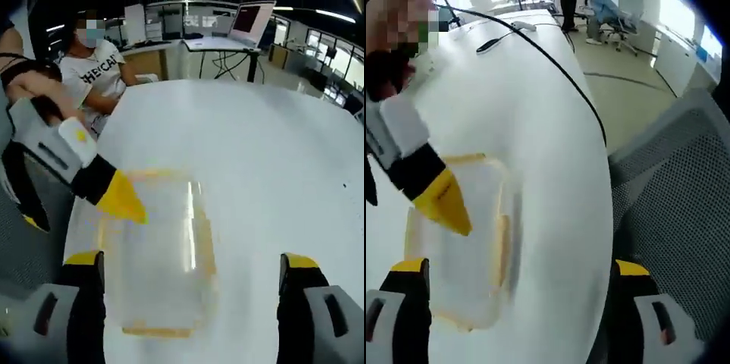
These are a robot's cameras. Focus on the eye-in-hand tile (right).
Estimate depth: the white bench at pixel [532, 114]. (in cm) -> Its depth is about 26.4 centimeters.
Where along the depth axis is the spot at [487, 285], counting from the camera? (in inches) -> About 6.7 inches from the camera.
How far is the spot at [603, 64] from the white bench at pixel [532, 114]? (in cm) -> Close to 203.4 centimeters.
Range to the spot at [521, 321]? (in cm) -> I'd estimate 15.1 centimeters.
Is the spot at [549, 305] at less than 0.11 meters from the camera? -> No
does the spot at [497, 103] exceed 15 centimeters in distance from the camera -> Yes
